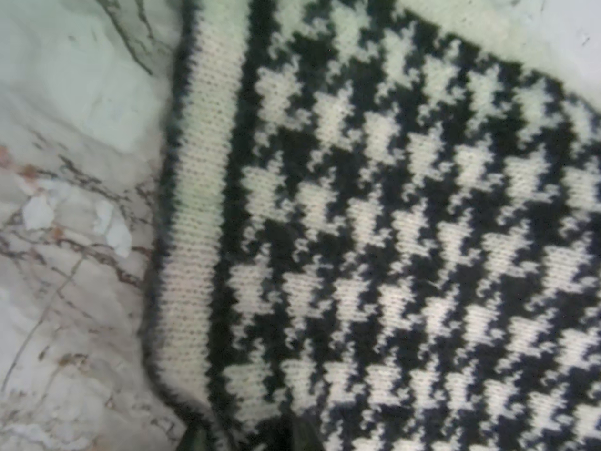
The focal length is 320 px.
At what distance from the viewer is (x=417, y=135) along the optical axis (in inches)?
4.33

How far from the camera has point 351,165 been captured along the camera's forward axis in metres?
0.100

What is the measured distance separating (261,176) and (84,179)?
0.151 ft

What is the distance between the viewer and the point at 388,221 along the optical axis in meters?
0.106

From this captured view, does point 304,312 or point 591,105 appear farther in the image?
point 591,105

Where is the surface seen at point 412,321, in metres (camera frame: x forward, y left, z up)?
(0.110, -0.035, -0.029)

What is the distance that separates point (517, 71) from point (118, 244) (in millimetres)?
143

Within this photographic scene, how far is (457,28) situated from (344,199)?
2.64 inches

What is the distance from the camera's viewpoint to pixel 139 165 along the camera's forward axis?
80mm

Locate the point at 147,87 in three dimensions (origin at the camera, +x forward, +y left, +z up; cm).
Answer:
(8.0, 4.0, 3.4)

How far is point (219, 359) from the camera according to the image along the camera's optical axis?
0.086 metres

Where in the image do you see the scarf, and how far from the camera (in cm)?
[426,254], 11.2 cm

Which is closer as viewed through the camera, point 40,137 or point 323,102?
point 40,137

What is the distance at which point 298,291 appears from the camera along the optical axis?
9.5cm

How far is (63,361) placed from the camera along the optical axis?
71mm

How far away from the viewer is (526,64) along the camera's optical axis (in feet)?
0.440

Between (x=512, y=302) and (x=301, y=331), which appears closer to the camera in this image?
(x=301, y=331)

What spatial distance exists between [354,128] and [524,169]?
0.065 meters
